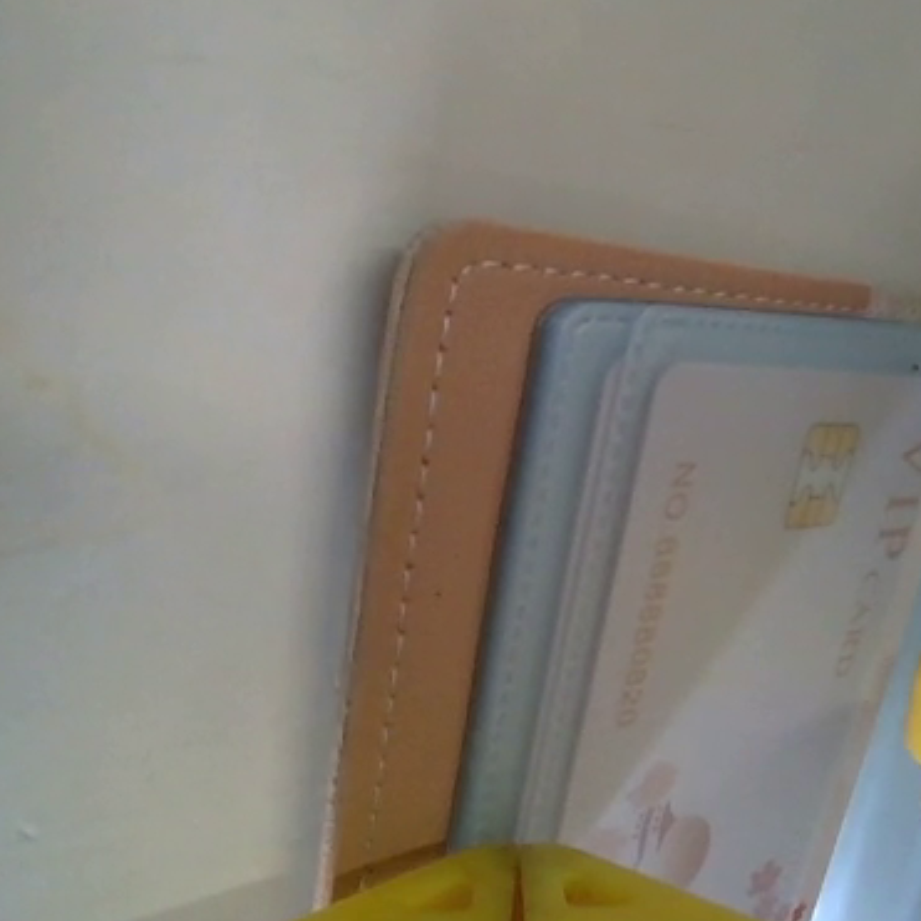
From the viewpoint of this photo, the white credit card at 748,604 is 10 centimeters away.
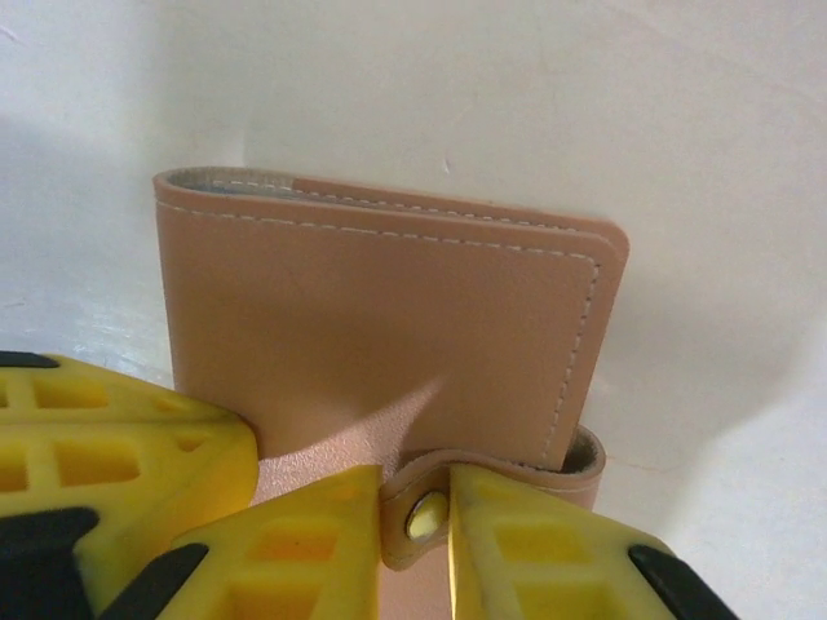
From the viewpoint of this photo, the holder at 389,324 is 8 centimeters away.
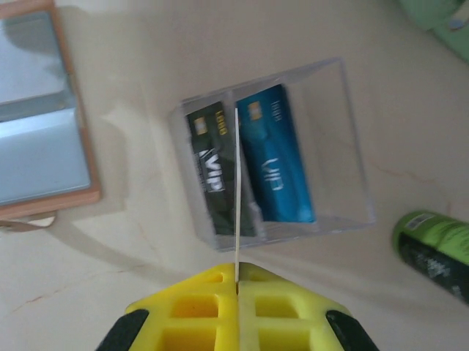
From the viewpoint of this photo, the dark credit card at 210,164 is 20 centimeters away.
